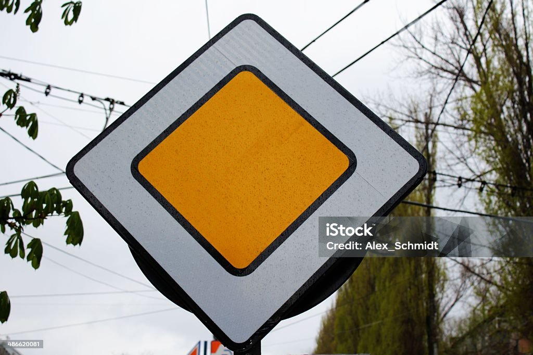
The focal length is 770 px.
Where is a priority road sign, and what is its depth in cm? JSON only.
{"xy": [243, 177], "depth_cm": 209.2}
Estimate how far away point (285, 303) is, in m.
2.004
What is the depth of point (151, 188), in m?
2.121
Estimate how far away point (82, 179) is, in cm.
218.0
